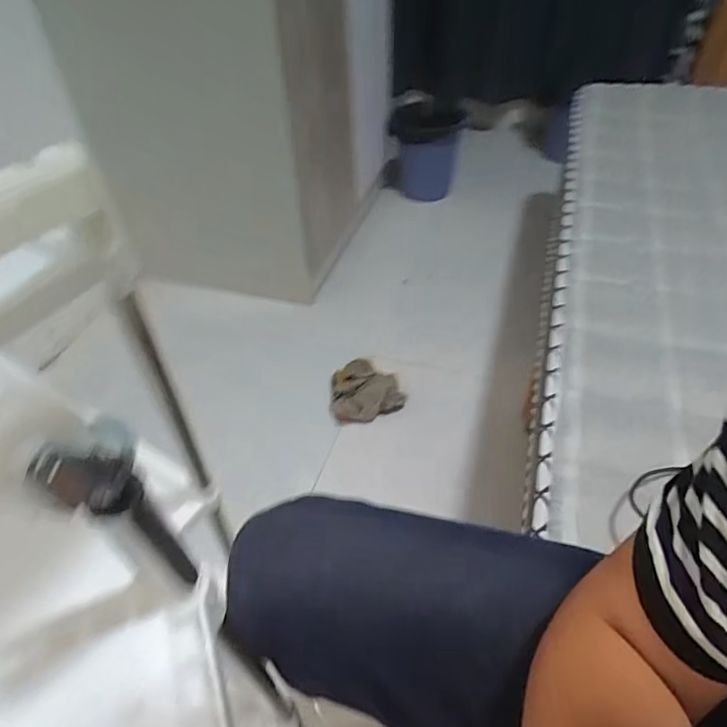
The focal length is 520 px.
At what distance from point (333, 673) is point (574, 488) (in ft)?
1.116

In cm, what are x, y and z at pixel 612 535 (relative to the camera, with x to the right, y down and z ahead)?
(25.5, 17.6, 53.6)

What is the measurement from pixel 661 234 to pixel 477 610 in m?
0.824

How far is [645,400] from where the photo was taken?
2.109ft

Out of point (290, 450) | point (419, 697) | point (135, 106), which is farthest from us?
point (290, 450)

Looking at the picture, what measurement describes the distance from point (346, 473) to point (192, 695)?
4.114 feet

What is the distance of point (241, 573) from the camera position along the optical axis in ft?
1.228

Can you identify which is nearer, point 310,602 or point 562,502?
point 310,602

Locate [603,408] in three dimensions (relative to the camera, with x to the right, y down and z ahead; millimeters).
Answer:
(292, 55, 639)

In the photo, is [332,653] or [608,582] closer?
[608,582]

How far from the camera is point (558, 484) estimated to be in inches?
22.60

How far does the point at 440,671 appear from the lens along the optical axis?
0.347 meters

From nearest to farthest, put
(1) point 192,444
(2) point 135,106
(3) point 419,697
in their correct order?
(3) point 419,697 < (1) point 192,444 < (2) point 135,106

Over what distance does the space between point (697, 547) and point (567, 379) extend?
44.9 cm

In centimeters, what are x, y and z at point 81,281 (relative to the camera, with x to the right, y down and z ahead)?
(-17.5, -5.1, 32.5)

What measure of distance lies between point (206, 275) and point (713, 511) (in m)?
1.463

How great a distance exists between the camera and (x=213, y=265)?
1482mm

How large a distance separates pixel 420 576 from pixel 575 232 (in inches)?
28.37

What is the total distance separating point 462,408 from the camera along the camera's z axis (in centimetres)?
140.8

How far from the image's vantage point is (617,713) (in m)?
0.263

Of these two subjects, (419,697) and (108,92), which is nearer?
(419,697)

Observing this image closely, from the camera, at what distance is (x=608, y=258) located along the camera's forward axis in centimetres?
85.0

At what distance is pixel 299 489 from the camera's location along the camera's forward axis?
4.621 ft
